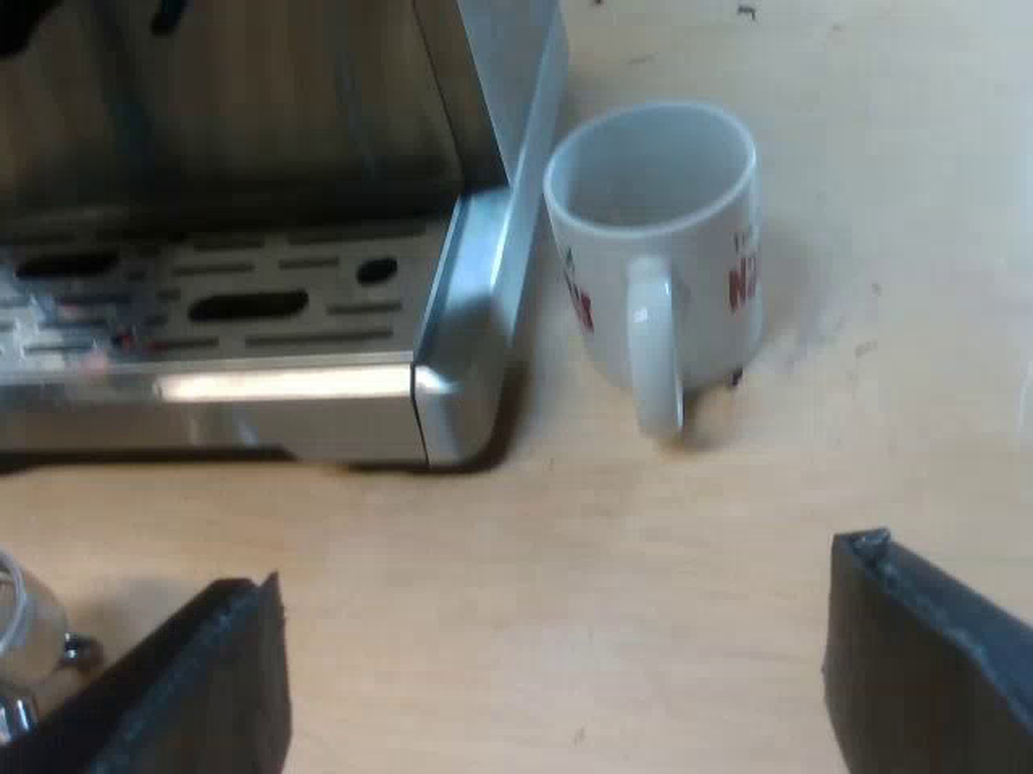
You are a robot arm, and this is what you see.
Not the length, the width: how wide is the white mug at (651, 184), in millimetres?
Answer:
That'd be about 76 mm.
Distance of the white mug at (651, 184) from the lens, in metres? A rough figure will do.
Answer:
Looks like 0.42 m.
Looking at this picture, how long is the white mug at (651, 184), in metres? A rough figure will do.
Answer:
Approximately 0.12 m.
